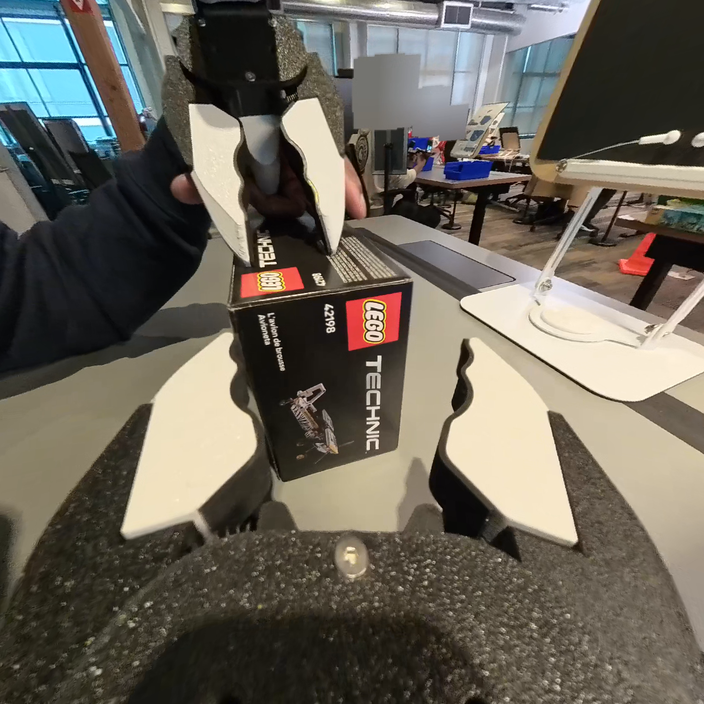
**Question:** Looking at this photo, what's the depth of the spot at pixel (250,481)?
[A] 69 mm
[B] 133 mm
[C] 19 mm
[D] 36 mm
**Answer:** [A]

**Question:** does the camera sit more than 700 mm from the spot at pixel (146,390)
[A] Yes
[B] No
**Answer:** [B]

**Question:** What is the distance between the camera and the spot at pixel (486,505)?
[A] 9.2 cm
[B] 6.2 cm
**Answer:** [B]

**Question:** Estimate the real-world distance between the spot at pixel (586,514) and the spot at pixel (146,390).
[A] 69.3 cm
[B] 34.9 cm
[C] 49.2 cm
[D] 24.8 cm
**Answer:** [B]

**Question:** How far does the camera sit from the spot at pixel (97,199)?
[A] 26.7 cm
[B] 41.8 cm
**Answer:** [A]

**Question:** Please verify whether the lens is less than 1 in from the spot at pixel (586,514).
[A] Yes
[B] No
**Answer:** [B]

